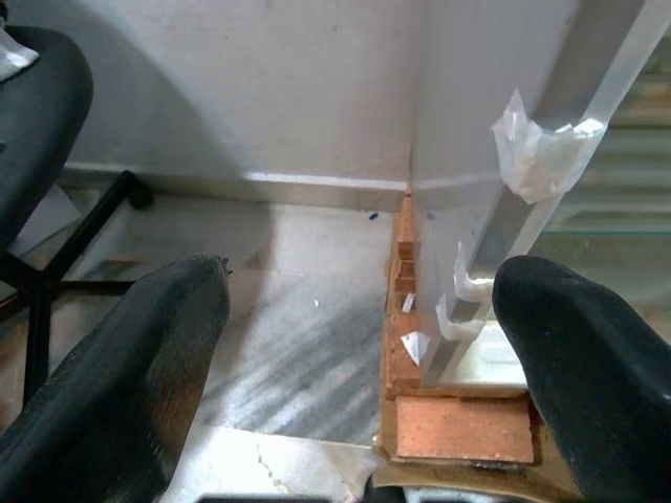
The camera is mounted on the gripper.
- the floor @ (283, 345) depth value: 0.83 m.
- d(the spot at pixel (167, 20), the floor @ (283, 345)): 0.58 m.
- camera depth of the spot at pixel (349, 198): 0.93 m.
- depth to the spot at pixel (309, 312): 0.85 m.
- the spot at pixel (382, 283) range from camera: 0.87 m.
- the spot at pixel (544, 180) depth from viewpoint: 0.18 m.
